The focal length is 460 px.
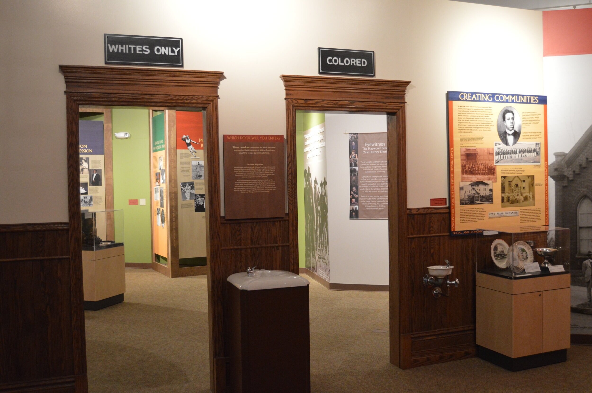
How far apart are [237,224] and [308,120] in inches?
192

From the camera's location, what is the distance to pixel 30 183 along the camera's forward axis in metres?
3.40

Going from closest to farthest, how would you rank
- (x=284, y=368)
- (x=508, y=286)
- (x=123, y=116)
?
1. (x=284, y=368)
2. (x=508, y=286)
3. (x=123, y=116)

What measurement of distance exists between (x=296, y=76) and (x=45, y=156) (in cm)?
206

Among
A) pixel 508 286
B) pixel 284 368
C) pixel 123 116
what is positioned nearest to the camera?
pixel 284 368

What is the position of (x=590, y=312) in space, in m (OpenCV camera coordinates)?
(3.08, 1.21, 4.79)

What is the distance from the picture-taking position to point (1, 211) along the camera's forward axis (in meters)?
3.36

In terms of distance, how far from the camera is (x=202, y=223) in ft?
29.0

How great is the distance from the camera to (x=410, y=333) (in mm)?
4297

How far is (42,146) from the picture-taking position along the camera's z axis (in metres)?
3.41

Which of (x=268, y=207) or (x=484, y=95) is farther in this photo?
(x=484, y=95)

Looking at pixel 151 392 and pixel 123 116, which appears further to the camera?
pixel 123 116

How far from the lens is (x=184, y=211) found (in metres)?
8.72

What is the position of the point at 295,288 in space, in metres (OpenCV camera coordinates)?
(0.00, 0.67, 3.32)

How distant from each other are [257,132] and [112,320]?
12.1 ft

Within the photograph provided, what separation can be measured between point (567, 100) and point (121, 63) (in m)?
4.45

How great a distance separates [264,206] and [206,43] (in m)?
1.41

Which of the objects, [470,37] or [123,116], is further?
[123,116]

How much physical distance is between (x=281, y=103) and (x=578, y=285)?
374 centimetres

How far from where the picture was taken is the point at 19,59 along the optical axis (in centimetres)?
335

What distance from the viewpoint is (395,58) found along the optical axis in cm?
426

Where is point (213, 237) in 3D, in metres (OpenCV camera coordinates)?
(-0.66, 0.33, 3.72)

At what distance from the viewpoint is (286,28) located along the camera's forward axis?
3.92m
